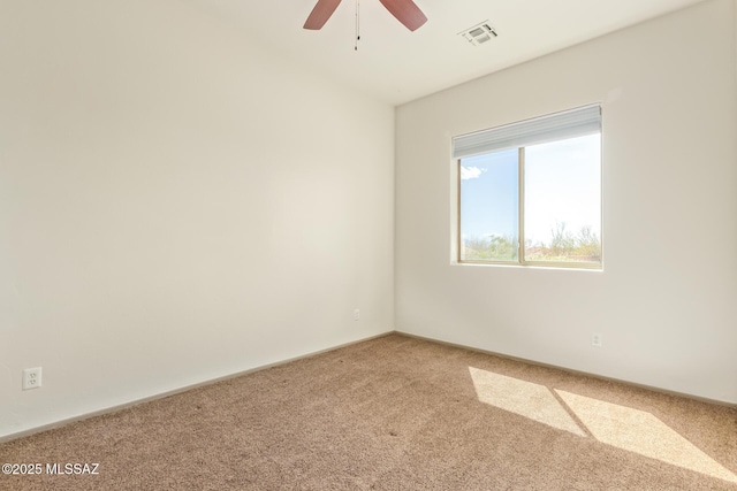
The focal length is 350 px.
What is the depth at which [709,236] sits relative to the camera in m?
2.50

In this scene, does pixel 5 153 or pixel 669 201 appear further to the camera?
pixel 669 201

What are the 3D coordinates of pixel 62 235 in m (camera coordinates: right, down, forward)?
(-1.88, -0.06, 2.13)

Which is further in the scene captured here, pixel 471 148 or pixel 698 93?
pixel 471 148

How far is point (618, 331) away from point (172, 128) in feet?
12.8

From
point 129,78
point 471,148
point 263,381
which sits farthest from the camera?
point 471,148

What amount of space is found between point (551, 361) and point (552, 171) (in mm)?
1802

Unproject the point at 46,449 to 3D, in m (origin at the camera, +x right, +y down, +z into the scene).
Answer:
(-1.74, 1.10, 1.87)

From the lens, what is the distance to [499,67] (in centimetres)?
349

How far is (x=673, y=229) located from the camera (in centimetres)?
263

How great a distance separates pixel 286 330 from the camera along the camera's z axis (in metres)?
3.32

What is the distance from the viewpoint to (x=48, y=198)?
2086 mm

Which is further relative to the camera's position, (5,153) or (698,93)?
(698,93)

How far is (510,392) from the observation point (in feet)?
8.78

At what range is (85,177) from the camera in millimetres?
2211

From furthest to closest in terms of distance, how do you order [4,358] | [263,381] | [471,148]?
[471,148] > [263,381] > [4,358]

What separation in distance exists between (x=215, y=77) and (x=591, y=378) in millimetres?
4042

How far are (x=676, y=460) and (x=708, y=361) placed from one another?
112 centimetres

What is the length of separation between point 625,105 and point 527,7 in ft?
3.70

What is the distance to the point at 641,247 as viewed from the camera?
2.75 meters

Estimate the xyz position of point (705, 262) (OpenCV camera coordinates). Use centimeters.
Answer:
(245, 13, 252)

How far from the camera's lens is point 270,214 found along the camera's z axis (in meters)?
3.20

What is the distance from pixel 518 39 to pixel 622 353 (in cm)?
281
